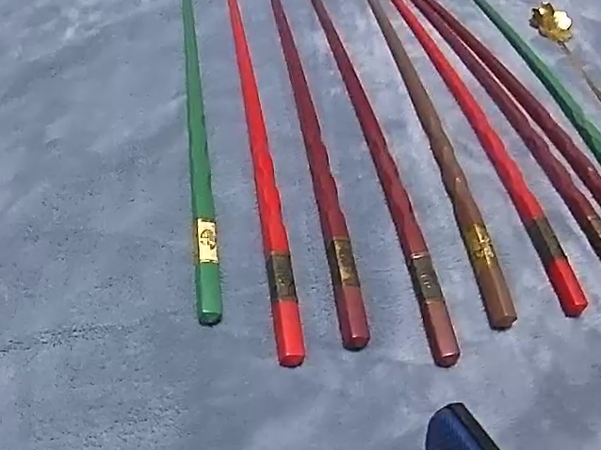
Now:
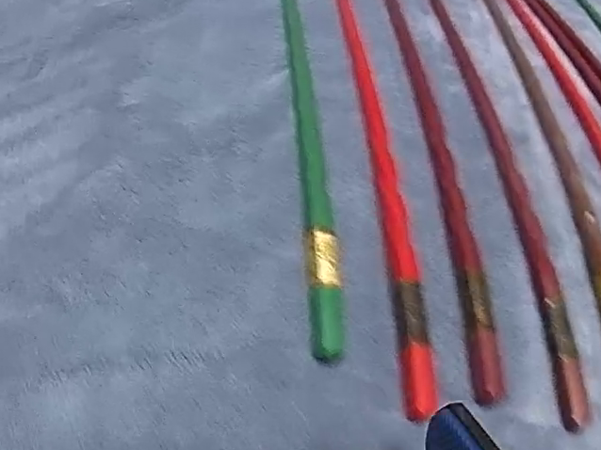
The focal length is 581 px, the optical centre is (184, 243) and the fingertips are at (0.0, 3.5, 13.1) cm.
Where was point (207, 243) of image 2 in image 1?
[113, 242]
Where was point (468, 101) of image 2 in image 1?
[347, 99]
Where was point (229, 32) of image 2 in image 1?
[138, 68]
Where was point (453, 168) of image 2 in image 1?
[326, 158]
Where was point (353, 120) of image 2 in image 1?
[240, 129]
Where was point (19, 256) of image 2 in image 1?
out of view
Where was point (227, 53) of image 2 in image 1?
[136, 86]
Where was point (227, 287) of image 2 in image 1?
[128, 274]
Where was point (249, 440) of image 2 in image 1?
[144, 390]
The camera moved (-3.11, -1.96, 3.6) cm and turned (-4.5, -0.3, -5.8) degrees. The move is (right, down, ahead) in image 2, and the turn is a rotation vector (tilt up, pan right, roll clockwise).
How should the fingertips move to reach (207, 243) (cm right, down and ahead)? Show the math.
In image 1: (113, 242)
Lens distortion: small
Corrected for the turn = (113, 242) rotated by (4.5, 0.3, 5.8) degrees = (119, 189)
Parallax in x = 119 - 207 = -88 px
Pixels from centre = 119 - 184 = -65 px
Depth = (focal length * move right - pixels from centre * move ahead) / parallax = (581 * (-3.11) - (-65) * 3.6) / (-88) = (-1806.91 - (-234)) / (-88) = -1572.91 / (-88) = 17.9 cm
Right of the camera = (x - centre x) * depth / focal length = (207 - 184) * 17.9 / 581 = 0.7 cm
Down from the camera = (y - centre y) * depth / focal length = (243 - 243) * 17.9 / 581 = 0.0 cm
From the fingertips = (right, down, depth) - fingertips = (0.7, 0.0, 17.9) - (0.0, 3.5, 13.1) = (0.7, -3.5, 4.8) cm
Between the fingers? no
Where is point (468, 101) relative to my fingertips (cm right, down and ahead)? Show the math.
In image 1: (347, 99)
Lens distortion: too large to triangulate
Depth ≈ 20.4 cm
Right of the camera ≈ 11.2 cm
Down from the camera ≈ -5.6 cm
From the fingertips = (right, down, depth) - fingertips = (11.2, -5.6, 20.4) - (0.0, 3.5, 13.1) = (11.2, -9.1, 7.3) cm
Between the fingers? no
